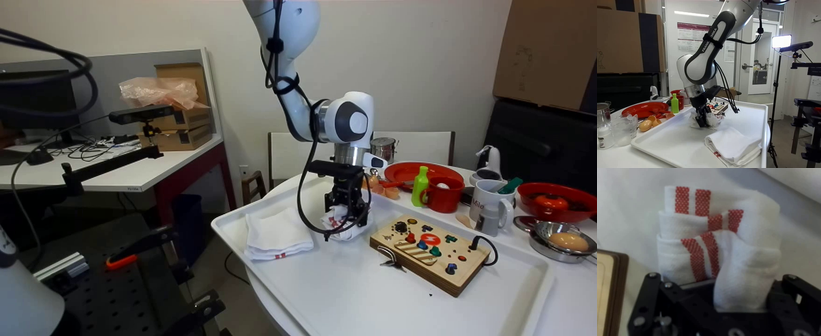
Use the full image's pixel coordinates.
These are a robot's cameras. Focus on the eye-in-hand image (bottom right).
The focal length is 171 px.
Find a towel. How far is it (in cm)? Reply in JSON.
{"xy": [749, 235], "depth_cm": 11.1}
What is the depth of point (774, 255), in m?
0.11
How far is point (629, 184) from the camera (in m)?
0.17
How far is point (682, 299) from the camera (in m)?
0.10
